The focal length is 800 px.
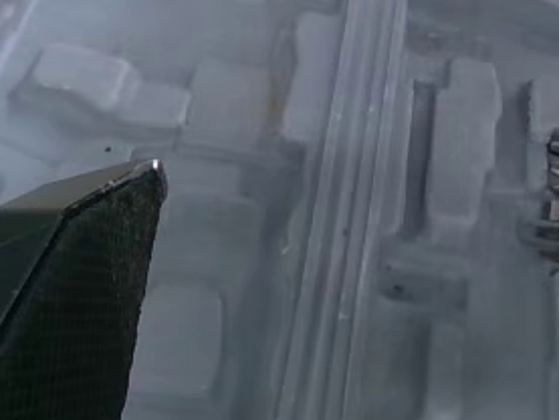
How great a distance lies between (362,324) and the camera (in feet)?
0.685

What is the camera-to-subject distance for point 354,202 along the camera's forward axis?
8.88 inches

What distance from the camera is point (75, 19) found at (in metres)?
0.267

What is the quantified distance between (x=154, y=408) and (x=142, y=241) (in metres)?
0.120

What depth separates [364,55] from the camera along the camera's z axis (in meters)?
0.249

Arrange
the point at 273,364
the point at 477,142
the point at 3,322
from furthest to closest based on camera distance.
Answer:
the point at 477,142 > the point at 273,364 > the point at 3,322

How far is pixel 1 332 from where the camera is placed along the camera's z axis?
0.064 m

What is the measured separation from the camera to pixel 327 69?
25.0 cm

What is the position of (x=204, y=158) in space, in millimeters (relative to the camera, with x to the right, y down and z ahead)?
(-22, -16, 242)

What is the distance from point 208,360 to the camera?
212mm

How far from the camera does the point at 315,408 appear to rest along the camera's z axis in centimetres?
19.9

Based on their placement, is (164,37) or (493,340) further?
(164,37)

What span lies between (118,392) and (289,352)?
122mm

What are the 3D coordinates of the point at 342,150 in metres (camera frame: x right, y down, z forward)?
(0.019, -0.018, 0.234)

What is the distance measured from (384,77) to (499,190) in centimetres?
5.0

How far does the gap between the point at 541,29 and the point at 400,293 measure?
0.383 ft

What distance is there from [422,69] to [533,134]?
0.138 feet

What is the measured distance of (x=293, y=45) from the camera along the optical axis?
255 millimetres

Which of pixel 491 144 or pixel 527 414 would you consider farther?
pixel 491 144

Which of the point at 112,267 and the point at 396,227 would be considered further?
the point at 396,227

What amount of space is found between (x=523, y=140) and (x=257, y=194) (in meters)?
0.087

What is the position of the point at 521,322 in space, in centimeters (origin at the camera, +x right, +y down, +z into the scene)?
(6.8, 3.2, 22.2)

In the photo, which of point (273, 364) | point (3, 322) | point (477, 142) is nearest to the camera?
point (3, 322)
